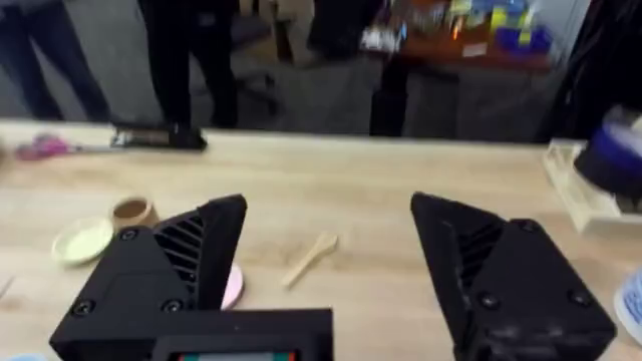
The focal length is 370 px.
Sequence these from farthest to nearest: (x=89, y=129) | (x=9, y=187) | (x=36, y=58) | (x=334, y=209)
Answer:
(x=36, y=58) → (x=89, y=129) → (x=9, y=187) → (x=334, y=209)

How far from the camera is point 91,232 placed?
0.55 metres

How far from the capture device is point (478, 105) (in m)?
2.43

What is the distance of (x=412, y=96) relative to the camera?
8.237ft

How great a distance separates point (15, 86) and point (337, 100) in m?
1.78

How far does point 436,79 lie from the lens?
2.70 m

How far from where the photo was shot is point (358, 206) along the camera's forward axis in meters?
0.59

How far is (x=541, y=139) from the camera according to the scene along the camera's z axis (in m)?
2.15

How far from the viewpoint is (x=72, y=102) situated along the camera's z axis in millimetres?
2394

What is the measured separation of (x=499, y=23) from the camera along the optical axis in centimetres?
150.8

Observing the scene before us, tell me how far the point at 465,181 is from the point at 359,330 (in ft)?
1.09

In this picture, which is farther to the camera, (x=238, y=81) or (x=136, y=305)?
(x=238, y=81)

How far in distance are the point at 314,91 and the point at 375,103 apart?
119.8 centimetres

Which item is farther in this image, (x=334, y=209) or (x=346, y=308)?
(x=334, y=209)

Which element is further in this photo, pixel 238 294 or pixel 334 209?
pixel 334 209

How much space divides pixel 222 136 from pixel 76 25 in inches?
150.02

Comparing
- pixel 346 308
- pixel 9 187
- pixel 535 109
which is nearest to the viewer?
pixel 346 308

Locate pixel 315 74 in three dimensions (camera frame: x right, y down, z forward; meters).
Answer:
(-0.077, -0.793, 2.887)

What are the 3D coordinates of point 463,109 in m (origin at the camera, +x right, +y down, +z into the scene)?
(0.905, -0.429, 2.396)

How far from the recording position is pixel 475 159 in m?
0.68

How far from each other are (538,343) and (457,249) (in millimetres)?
43

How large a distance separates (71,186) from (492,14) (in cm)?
164.7

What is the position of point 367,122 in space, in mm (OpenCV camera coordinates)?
(273, -340, 2371)
